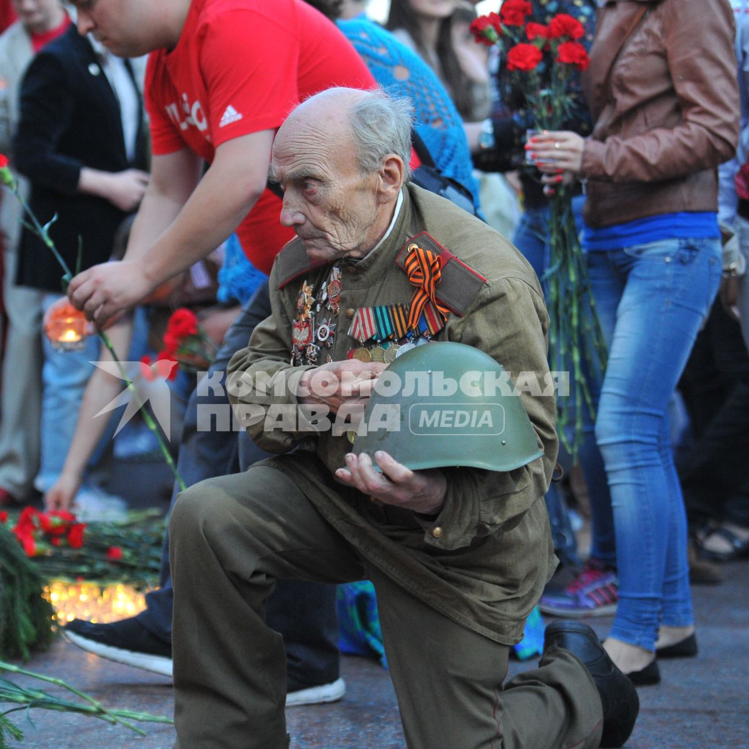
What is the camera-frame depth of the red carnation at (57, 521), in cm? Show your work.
Edges: (38, 521), (76, 521)
Physical size parallel to the image plane ≈ 14.6 cm
Size in the image = 76 − 38 = 38 px
Focal length ≈ 1230 px
Depth = focal length × physical size ÷ size in the image = 1230 × 14.6 ÷ 38 = 472.6 cm
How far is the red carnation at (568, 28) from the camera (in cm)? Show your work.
Edges: (548, 26), (583, 27)
Physical size parallel to the image plane ≈ 10.9 cm
Size in the image = √((583 − 548)² + (27 − 26)²) = 35 px
Depth = focal length × physical size ÷ size in the image = 1230 × 10.9 ÷ 35 = 383.1 cm
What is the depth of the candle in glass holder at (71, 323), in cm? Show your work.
Edges: (47, 310), (84, 345)
Physical size parallel to the image plane ≈ 14.2 cm
Size in the image = √((84 − 47)² + (345 − 310)²) = 51 px
Depth = focal length × physical size ÷ size in the image = 1230 × 14.2 ÷ 51 = 342.5 cm
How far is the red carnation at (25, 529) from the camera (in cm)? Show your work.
Edges: (30, 506), (28, 556)
Physical size parallel to the image plane ≈ 18.6 cm
Size in the image = √((30 − 28)² + (556 − 506)²) = 50 px
Depth = focal length × physical size ÷ size in the image = 1230 × 18.6 ÷ 50 = 457.6 cm
